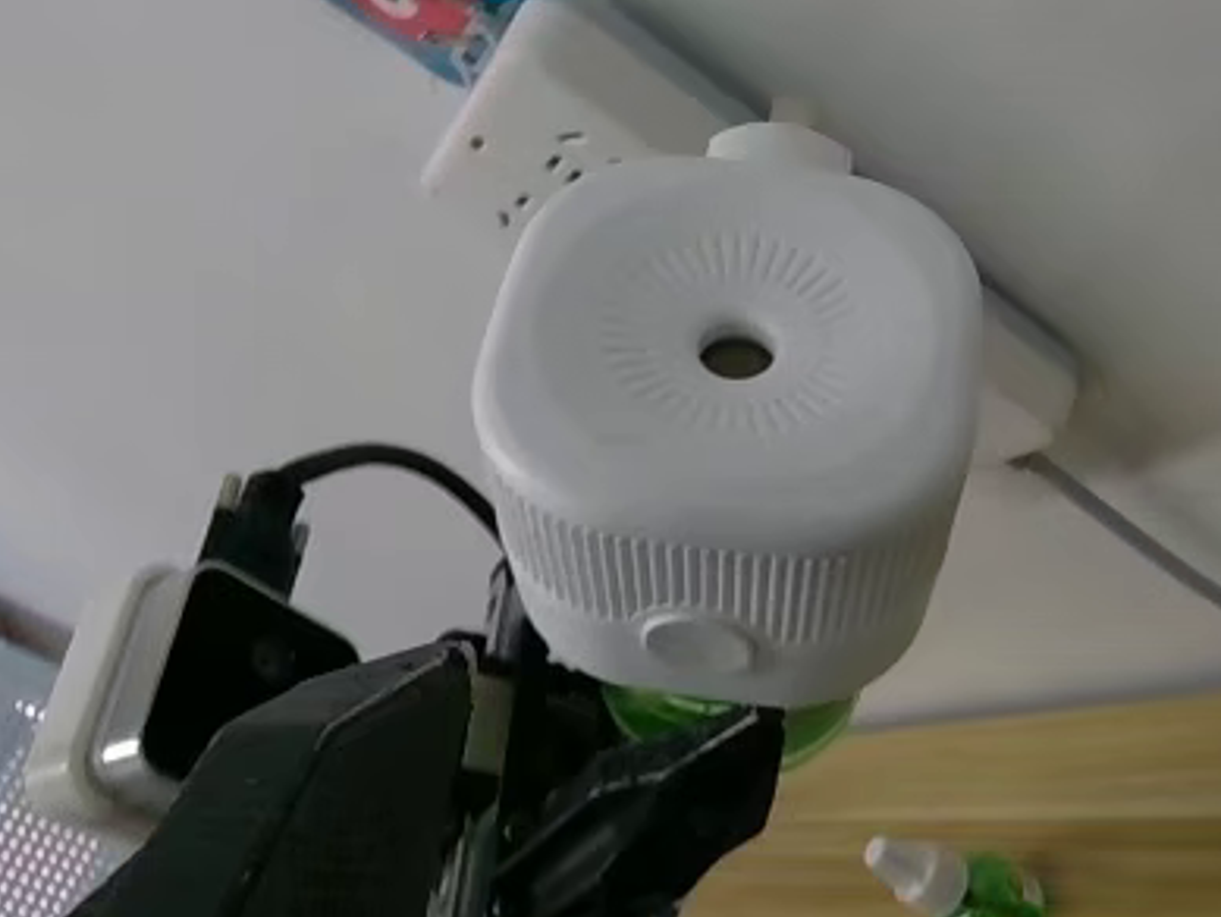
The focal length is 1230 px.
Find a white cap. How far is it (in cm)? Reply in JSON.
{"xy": [927, 877], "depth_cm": 48.6}
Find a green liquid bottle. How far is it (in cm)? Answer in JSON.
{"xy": [990, 909], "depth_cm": 49.7}
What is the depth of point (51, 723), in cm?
19.8
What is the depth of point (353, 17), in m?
0.365
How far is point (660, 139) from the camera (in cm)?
31.7
